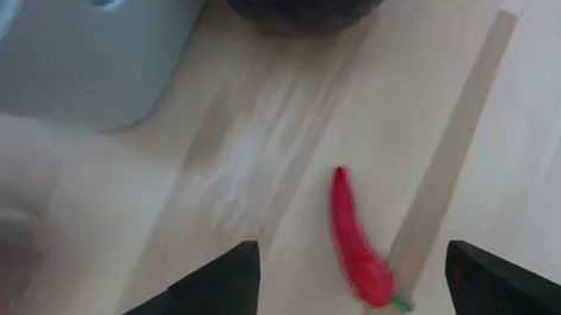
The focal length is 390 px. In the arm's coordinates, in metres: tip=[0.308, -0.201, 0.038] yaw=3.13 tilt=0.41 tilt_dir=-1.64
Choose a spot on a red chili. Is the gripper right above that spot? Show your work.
Red chili: at (358, 244)
Going straight down, the gripper lands at: (342, 250)
Error right in the image ≈ 0.006 m
Error up in the image ≈ 0.002 m
Image right, in the arm's axes = (cos(yaw), sin(yaw)) = (cos(3.13), sin(3.13)) = (-1.000, 0.012)
Image up, in the arm's axes = (-sin(yaw), cos(yaw)) = (-0.012, -1.000)
Move = error right × image right + error up × image up = 0.006 × (-1.000, 0.012) + 0.002 × (-0.012, -1.000) = (-0.006, -0.002) m
Goal = tip + move = (0.308, -0.201) + (-0.006, -0.002) = (0.302, -0.203) m
Length of the move = √((-0.006)² + (-0.002)²) = 0.006 m
Lined up (within 0.02 m)? 0.006 < 0.02, so yes
